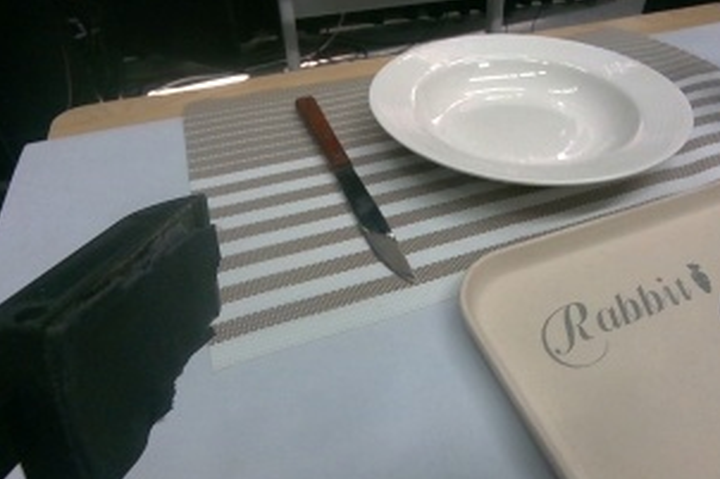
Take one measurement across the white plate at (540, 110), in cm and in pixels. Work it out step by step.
Real span: about 20.6 cm
Edges: (370, 92), (690, 128)
Span in pixels = sqrt((690 - 370)^2 + (128 - 92)^2) = 322 px
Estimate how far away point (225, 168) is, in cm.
34.2
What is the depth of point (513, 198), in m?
0.316
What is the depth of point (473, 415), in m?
0.206
